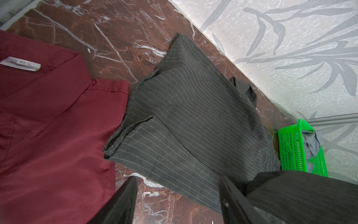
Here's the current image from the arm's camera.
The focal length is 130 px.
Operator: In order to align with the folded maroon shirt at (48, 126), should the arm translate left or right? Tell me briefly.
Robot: Left, that's it.
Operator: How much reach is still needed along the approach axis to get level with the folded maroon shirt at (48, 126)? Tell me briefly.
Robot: 92 mm from the fingertips.
